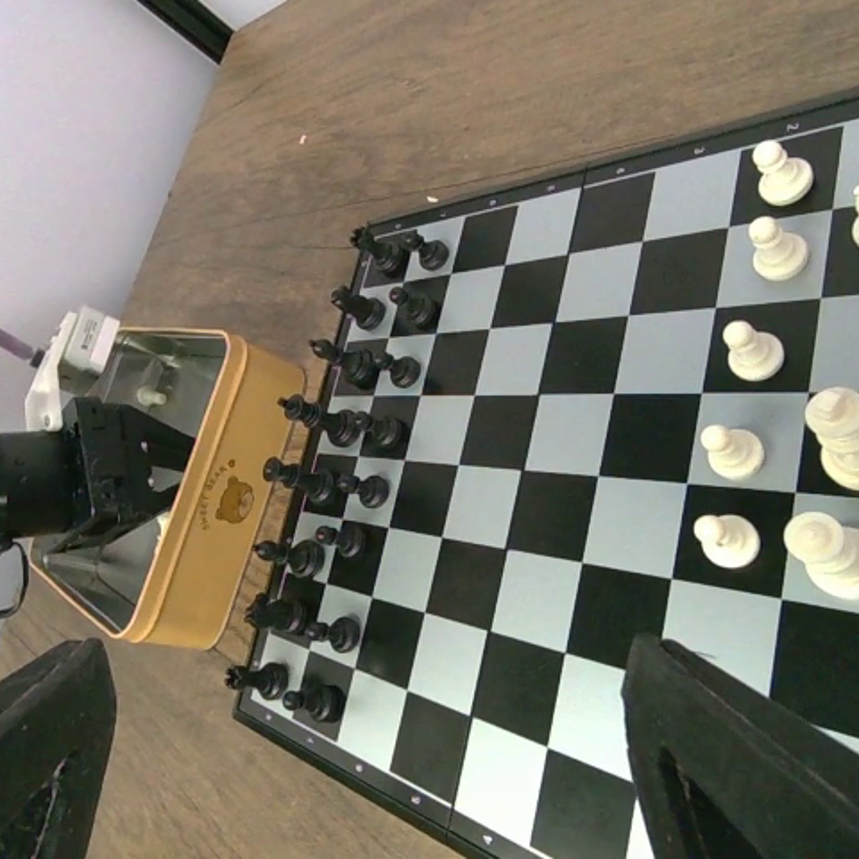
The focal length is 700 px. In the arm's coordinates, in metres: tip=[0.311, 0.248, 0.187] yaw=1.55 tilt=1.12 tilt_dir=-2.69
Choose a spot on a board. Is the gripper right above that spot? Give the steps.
Board: pixel (532, 544)
Spot straight below the gripper: (746, 745)
Error right in the picture ≈ -0.059 m
Error up in the picture ≈ 0.073 m
Picture right, in the arm's axes = (cos(yaw), sin(yaw)) = (cos(1.55), sin(1.55)) = (0.021, 1.000)
Picture up, in the arm's axes = (-sin(yaw), cos(yaw)) = (-1.000, 0.021)
Move = error right * picture right + error up * picture up = -0.059 * (0.021, 1.000) + 0.073 * (-1.000, 0.021) = (-0.074, -0.057) m
Target = tip + move = (0.311, 0.248) + (-0.074, -0.057) = (0.237, 0.191) m
Distance to move = sqrt((-0.074)^2 + (-0.057)^2) = 0.093 m
Lined up (within 0.02 m)? 0.093 >= 0.02, so no
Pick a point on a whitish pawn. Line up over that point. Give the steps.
Whitish pawn: pixel (786, 178)
Spot straight below the gripper: (746, 745)
Error right in the picture ≈ 0.058 m
Error up in the picture ≈ 0.168 m
Picture right, in the arm's axes = (cos(yaw), sin(yaw)) = (cos(1.55), sin(1.55)) = (0.021, 1.000)
Picture up, in the arm's axes = (-sin(yaw), cos(yaw)) = (-1.000, 0.021)
Move = error right * picture right + error up * picture up = 0.058 * (0.021, 1.000) + 0.168 * (-1.000, 0.021) = (-0.167, 0.062) m
Target = tip + move = (0.311, 0.248) + (-0.167, 0.062) = (0.144, 0.310) m
Distance to move = sqrt((-0.167)^2 + 0.062^2) = 0.178 m
Lined up to begin with (within 0.02 m)? 0.178 >= 0.02, so no
